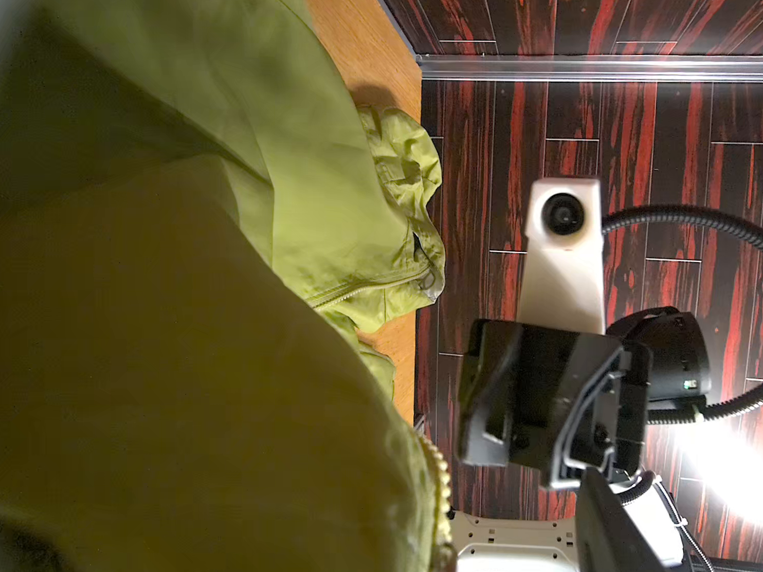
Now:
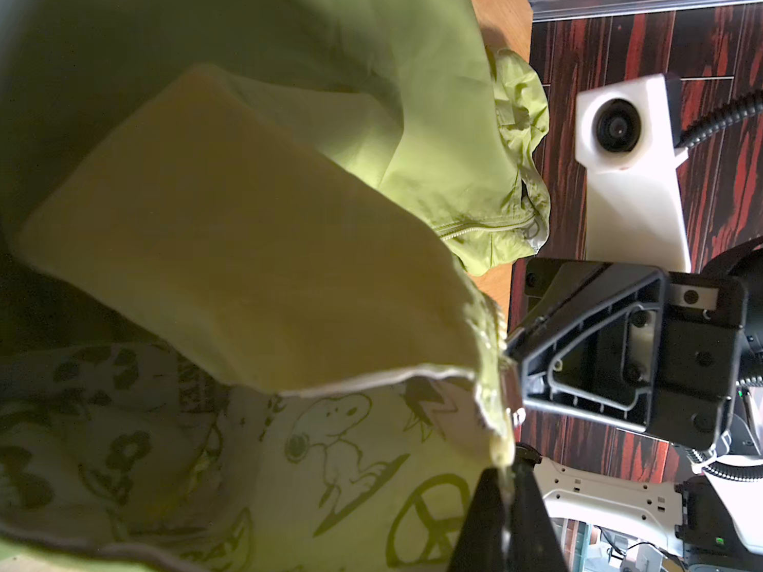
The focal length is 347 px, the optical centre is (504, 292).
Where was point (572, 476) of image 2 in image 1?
[486, 526]
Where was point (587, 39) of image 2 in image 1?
[475, 99]
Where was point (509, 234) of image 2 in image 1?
[403, 286]
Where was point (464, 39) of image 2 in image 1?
[336, 108]
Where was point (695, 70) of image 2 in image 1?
[569, 132]
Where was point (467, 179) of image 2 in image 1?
[352, 238]
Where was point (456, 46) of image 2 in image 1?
[328, 115]
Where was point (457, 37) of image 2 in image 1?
[328, 107]
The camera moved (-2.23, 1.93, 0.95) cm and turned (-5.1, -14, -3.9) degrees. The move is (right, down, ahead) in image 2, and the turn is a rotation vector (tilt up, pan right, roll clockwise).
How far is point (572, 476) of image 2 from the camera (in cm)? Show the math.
In image 1: (486, 526)
Lens distortion: small, but non-square pixels can throw off triangulation
Estimated depth ≈ 49.4 cm
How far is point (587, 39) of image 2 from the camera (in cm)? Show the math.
In image 1: (475, 99)
Lens distortion: small, but non-square pixels can throw off triangulation
Estimated depth ≈ 68.3 cm
